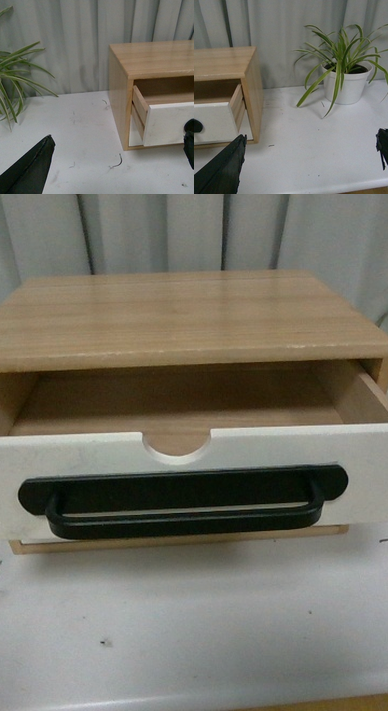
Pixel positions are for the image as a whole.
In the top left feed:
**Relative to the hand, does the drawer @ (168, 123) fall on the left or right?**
right

